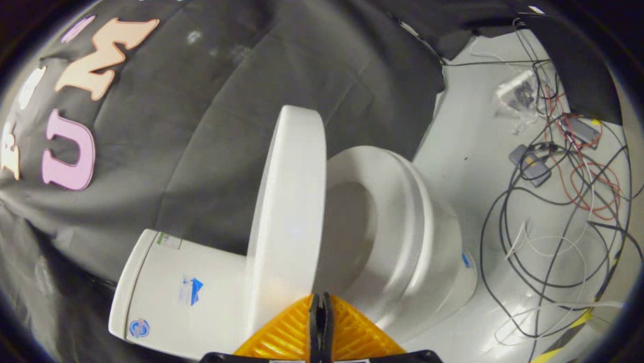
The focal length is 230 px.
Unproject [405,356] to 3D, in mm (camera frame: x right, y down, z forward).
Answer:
(32, 74, 57)

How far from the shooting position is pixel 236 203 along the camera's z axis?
0.67m

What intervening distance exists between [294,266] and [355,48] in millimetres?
761

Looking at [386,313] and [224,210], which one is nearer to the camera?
[386,313]

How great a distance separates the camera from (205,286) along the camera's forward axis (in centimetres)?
40.0

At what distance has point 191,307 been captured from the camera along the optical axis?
0.34 metres

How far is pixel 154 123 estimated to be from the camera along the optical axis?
0.53m

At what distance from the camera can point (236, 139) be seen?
623mm

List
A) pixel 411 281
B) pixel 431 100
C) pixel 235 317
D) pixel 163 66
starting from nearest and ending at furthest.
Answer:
pixel 411 281
pixel 235 317
pixel 163 66
pixel 431 100

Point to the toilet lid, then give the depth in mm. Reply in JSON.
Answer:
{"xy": [290, 220], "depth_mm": 133}

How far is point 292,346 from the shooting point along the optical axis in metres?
0.08

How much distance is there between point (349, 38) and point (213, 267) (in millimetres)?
852

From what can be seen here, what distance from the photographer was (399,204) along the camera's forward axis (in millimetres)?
216

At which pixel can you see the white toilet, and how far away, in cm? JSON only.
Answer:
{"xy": [423, 241], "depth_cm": 18.2}

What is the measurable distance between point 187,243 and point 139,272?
16.2 centimetres

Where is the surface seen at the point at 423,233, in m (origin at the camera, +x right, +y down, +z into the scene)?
(0.090, 0.051, 0.186)

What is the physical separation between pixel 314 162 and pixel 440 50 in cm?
101.0

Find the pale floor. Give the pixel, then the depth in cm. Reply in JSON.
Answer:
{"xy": [472, 123], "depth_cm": 58.9}

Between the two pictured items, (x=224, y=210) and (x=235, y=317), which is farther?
(x=224, y=210)

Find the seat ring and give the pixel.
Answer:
(402, 192)

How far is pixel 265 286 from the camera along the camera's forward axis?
0.396 feet
